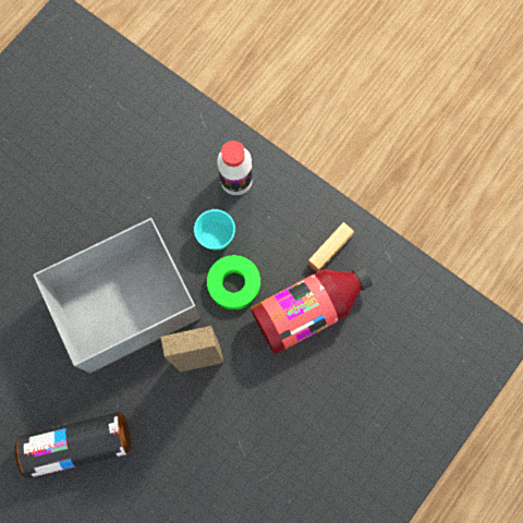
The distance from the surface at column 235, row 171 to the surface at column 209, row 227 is 10cm.
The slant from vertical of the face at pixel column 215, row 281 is 89°.
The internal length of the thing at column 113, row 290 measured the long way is 16cm.
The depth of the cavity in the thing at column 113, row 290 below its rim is 9cm.
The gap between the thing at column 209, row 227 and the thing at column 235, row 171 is 4cm.
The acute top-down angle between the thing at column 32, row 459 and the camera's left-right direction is 13°.
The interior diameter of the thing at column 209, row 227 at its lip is 5cm.
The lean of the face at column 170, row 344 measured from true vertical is 90°.
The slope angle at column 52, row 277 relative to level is 90°.
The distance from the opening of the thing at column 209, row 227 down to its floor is 3cm.
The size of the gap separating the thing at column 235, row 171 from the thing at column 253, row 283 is 9cm.
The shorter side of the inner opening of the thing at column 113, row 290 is 12cm.
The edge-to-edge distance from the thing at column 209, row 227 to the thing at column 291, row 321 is 9cm.
